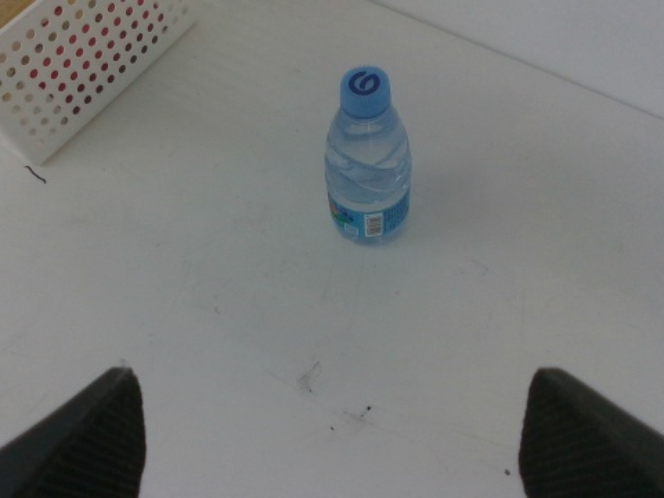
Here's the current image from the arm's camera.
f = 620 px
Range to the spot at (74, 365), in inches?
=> 19.2 inches
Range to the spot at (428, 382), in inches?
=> 18.6 inches
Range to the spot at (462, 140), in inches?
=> 23.0 inches
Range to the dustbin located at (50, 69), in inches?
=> 20.9 inches
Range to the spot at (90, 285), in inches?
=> 20.6 inches
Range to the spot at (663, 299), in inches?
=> 19.6 inches
